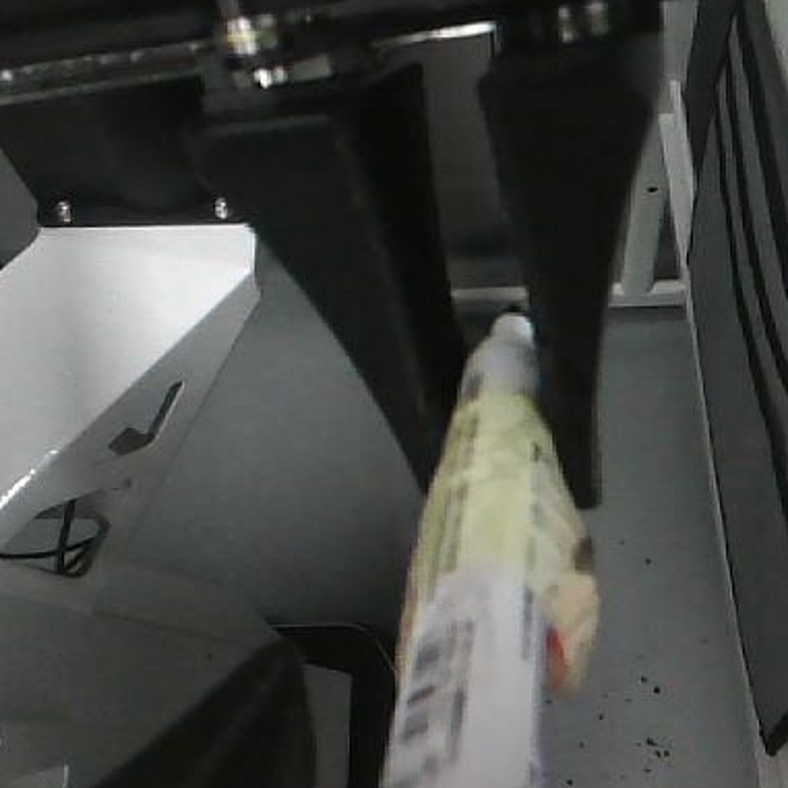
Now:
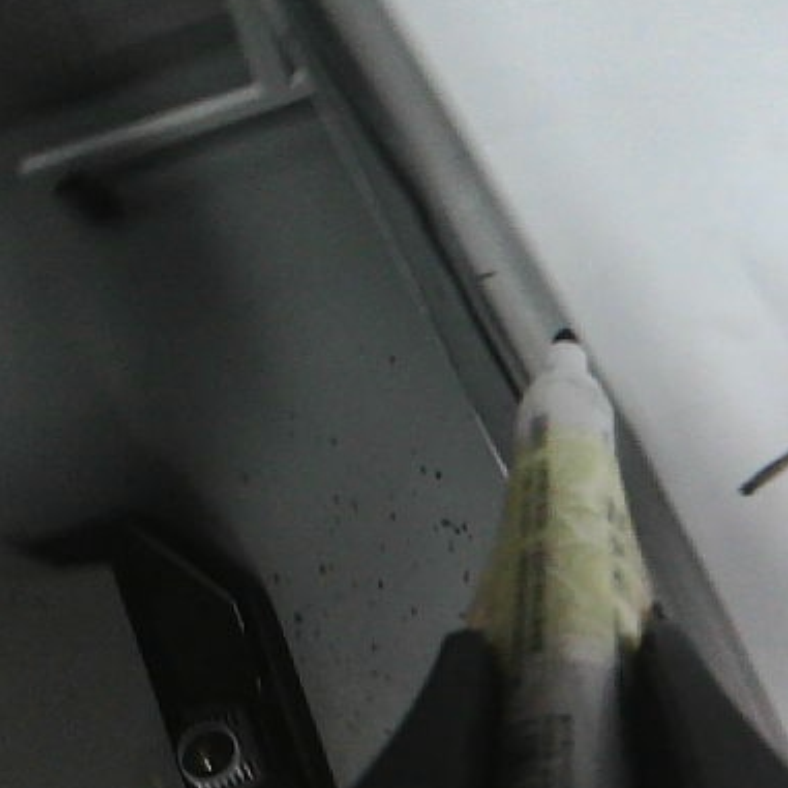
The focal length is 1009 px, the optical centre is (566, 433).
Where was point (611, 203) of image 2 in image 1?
out of view
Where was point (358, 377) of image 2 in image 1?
[610, 571]
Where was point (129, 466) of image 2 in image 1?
[386, 585]
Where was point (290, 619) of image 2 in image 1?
hidden
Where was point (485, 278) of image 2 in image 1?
out of view
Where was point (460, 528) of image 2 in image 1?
[662, 752]
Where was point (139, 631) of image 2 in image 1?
[352, 744]
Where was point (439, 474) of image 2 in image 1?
[657, 691]
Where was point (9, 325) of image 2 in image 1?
[335, 432]
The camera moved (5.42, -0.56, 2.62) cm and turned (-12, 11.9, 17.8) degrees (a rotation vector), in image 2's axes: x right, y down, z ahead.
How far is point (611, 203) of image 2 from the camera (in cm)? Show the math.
In image 1: out of view, so can't triangulate
Depth ≈ 25.4 cm
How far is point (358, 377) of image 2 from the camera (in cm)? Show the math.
In image 1: (610, 571)
Lens distortion: small
With the camera's turn undone = (610, 571) rotated by (12, -11.9, -17.8) degrees = (410, 374)
Disparity in x = 410 - 358 = 52 px
Pixels from centre = 410 - 566 = -156 px
Depth = (focal length · move right - pixels from centre · move ahead) / disparity = (1009 · 5.42 - (-156) · 2.62) / 52 = (5468.78 - (-408.72)) / 52 = 5877.5 / 52 = 113.0 cm
